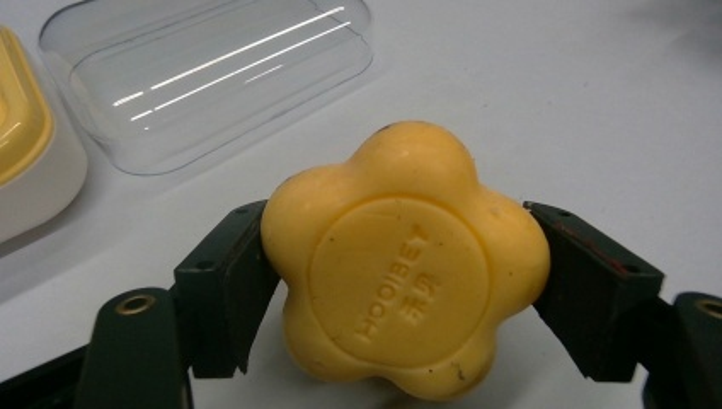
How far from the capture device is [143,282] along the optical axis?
0.503 ft

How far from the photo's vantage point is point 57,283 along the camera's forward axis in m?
0.150

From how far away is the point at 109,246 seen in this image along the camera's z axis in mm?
161

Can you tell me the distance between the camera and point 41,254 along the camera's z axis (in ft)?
0.511

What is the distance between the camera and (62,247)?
0.159 m

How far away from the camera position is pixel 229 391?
123 mm

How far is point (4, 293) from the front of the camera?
5.71 inches
